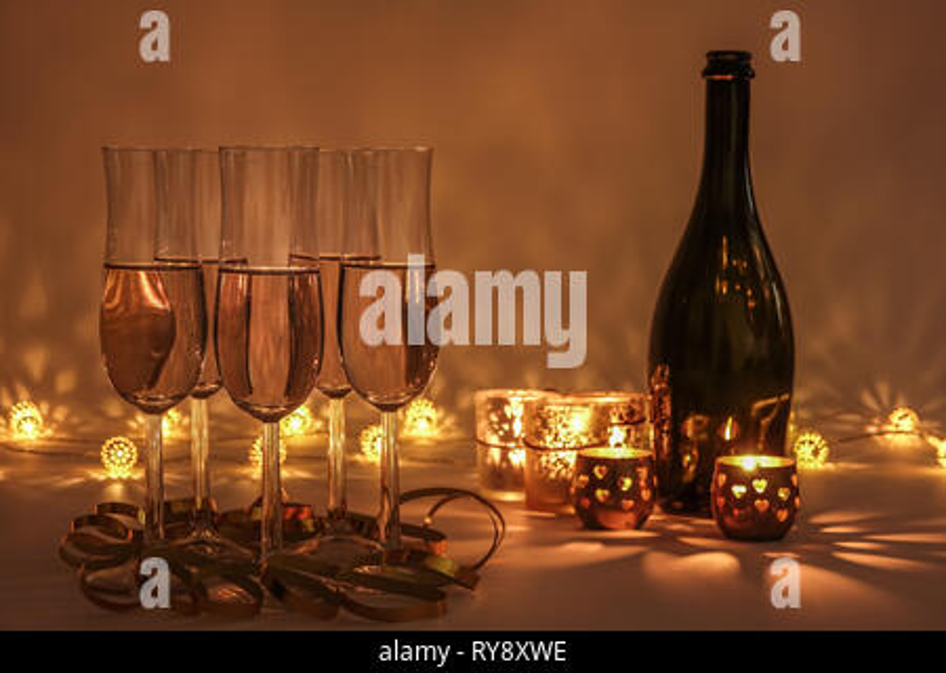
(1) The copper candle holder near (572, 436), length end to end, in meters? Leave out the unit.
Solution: 0.10
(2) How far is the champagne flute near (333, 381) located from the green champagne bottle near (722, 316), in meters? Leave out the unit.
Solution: 0.29
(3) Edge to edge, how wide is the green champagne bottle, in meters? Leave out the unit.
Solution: 0.09
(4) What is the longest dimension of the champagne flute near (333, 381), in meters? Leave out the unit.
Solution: 0.24
